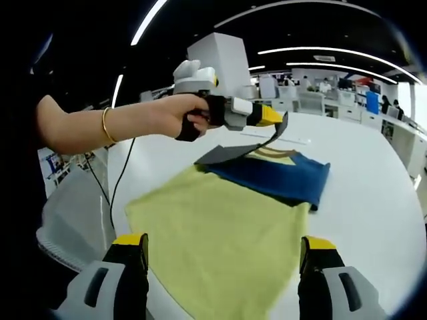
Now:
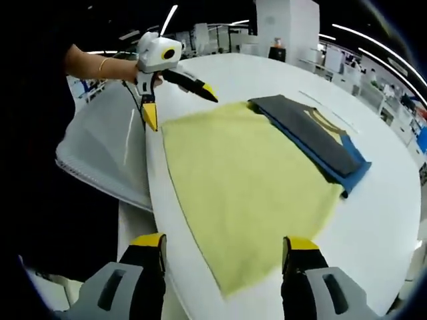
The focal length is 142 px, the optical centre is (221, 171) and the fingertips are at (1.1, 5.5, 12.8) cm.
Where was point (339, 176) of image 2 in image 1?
[302, 194]
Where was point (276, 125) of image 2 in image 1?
[225, 177]
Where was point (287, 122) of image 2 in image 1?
[235, 170]
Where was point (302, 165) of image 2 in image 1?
[261, 203]
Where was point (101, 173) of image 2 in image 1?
[80, 259]
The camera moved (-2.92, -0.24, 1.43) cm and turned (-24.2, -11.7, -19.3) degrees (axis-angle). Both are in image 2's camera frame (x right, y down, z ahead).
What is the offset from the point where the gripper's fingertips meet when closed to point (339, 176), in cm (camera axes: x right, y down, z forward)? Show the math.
Match in image 1: (302, 194)
Lens distortion: too large to triangulate
Estimated depth ≈ 18.7 cm
Right of the camera ≈ 21.0 cm
Down from the camera ≈ 0.8 cm
From the fingertips = (right, down, depth) - fingertips = (21.0, 0.8, 18.7) - (1.1, 5.5, 12.8) = (19.9, -4.7, 5.9) cm
Between the fingers? no
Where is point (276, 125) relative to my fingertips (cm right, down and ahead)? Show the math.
Match in image 1: (225, 177)
Lens distortion: too large to triangulate
Estimated depth ≈ 28.4 cm
Right of the camera ≈ 12.1 cm
Down from the camera ≈ -10.2 cm
From the fingertips = (right, down, depth) - fingertips = (12.1, -10.2, 28.4) - (1.1, 5.5, 12.8) = (11.0, -15.7, 15.6) cm
Between the fingers? no
